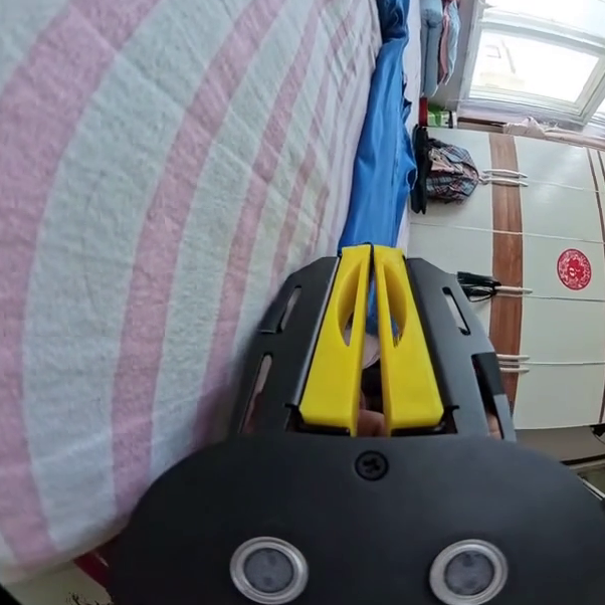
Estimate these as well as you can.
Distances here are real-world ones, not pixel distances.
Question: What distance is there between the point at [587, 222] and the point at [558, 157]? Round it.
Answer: 0.9 metres

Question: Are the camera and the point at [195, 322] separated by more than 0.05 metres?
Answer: yes

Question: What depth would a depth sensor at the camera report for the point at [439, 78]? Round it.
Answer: 1.7 metres

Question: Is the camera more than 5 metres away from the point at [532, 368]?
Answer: no

